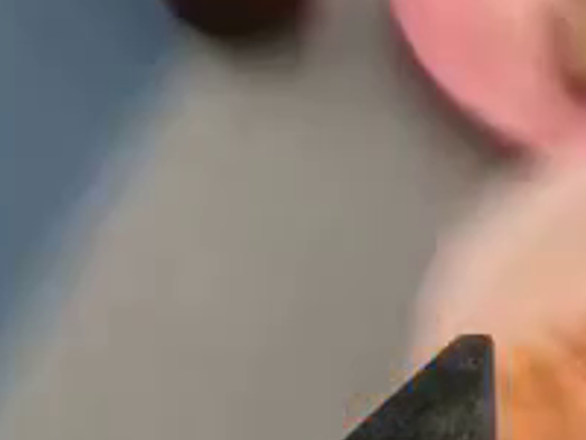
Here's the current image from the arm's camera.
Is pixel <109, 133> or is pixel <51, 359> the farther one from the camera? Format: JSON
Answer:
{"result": "pixel <109, 133>"}
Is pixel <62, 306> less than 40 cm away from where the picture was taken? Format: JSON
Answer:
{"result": true}
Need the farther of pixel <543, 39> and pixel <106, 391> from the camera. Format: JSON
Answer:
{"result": "pixel <543, 39>"}
